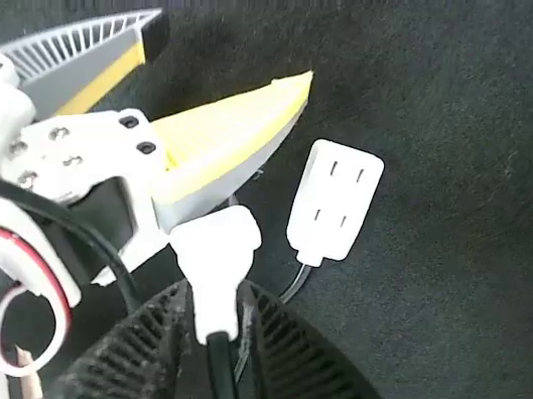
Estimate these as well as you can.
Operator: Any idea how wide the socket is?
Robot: 32 mm.
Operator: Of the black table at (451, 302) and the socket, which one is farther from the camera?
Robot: The black table.
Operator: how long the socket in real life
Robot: 56 mm.
